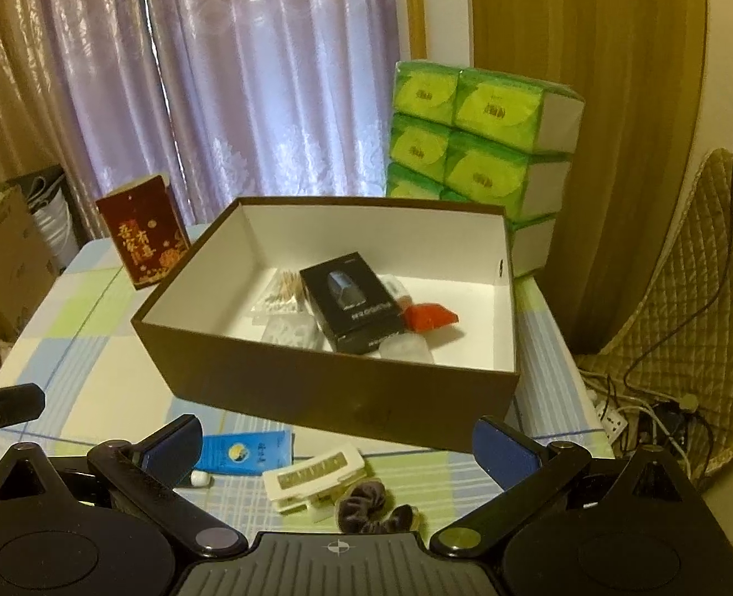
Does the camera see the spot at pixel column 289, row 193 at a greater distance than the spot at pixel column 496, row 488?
yes
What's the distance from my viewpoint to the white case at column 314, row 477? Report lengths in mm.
The depth is 323 millimetres.
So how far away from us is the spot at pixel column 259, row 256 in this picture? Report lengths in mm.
The camera is 581 millimetres from the spot at pixel column 259, row 256.
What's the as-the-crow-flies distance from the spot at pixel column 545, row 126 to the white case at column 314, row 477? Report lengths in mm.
approx 431 millimetres
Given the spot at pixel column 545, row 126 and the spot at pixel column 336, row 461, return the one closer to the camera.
Going with the spot at pixel column 336, row 461.
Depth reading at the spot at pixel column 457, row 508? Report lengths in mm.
315 millimetres from the camera.
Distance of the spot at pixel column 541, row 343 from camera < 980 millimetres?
yes
